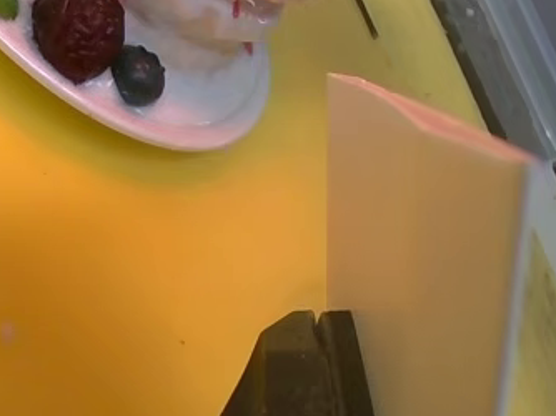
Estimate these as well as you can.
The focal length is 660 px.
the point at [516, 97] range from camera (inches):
18.1
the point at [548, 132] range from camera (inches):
17.9
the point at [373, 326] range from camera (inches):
2.6
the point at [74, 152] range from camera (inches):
6.1
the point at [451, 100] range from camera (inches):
16.8
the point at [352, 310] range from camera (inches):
3.0
